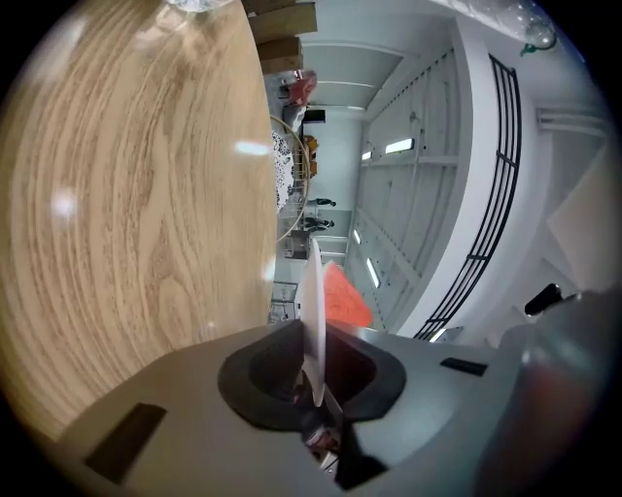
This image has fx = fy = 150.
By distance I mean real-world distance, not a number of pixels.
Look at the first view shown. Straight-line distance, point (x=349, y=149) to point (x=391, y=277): 16.2 feet.
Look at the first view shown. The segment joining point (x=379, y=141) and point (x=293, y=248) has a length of 13.8 feet.
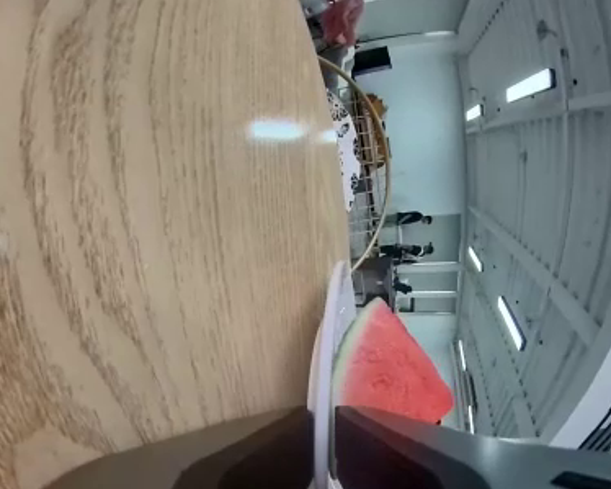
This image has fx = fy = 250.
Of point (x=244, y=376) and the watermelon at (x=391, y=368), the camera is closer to point (x=244, y=376).
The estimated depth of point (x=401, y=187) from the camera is 18.9 feet.
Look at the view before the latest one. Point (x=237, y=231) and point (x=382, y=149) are 16.0 feet apart.
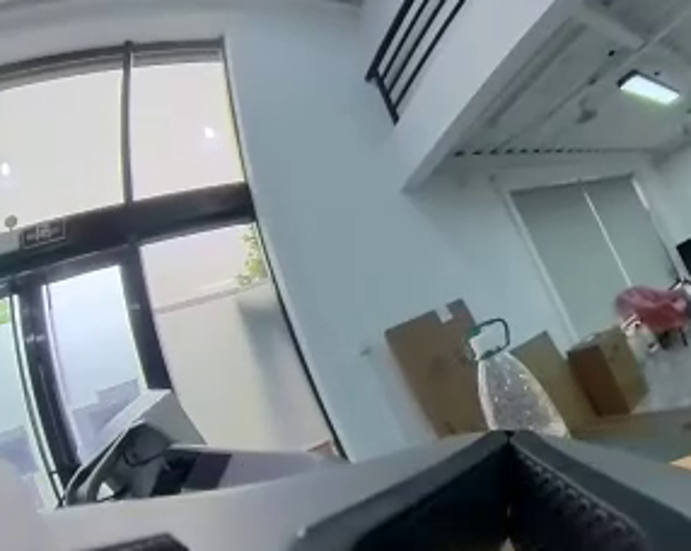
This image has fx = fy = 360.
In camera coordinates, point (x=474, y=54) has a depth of 6.1 feet.
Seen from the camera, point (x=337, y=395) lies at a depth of 7.9 feet.
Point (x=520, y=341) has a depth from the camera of 9.2 feet.
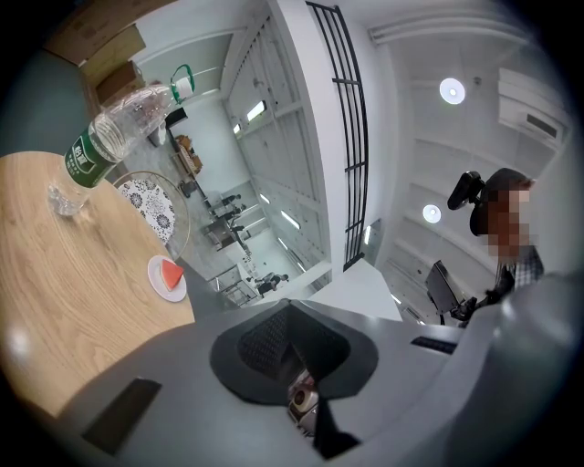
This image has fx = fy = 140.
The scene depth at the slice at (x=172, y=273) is 1.0 feet.
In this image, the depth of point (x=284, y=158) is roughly 9.8 feet.
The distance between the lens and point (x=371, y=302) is 9.4 feet.
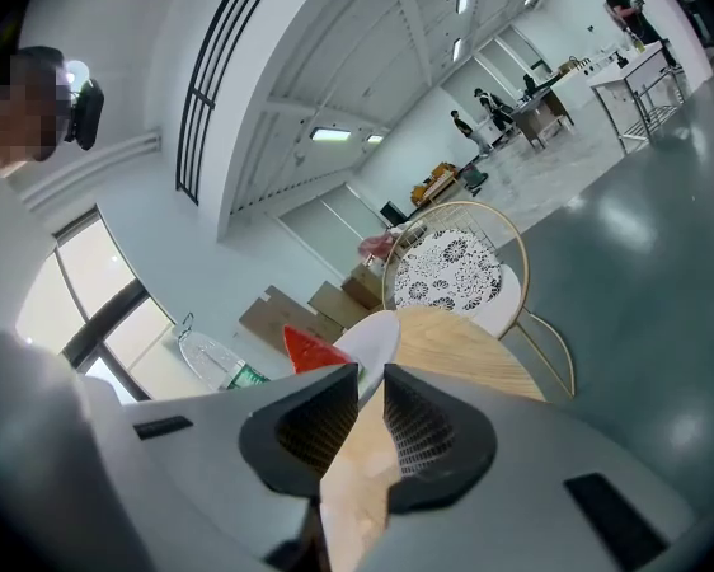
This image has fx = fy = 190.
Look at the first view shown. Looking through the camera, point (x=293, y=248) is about 13.9 feet away.
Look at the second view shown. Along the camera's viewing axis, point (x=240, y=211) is 0.3 feet out.
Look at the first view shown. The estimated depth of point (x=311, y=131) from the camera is 15.7 feet.
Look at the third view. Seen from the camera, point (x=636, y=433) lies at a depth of 5.6 feet.
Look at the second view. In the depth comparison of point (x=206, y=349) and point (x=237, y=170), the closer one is point (x=206, y=349).
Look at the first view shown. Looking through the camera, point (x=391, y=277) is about 9.8 feet away.
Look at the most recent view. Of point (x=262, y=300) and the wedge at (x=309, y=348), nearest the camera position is the wedge at (x=309, y=348).
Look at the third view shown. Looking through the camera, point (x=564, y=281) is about 11.0 feet away.
